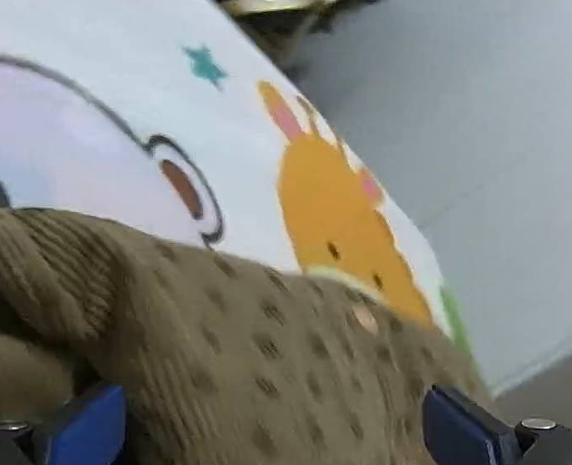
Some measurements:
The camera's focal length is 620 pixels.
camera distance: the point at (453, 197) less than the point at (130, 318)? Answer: nope
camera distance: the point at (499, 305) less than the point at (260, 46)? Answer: yep
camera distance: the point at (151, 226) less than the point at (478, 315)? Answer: yep
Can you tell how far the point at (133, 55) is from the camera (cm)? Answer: 40.0 cm
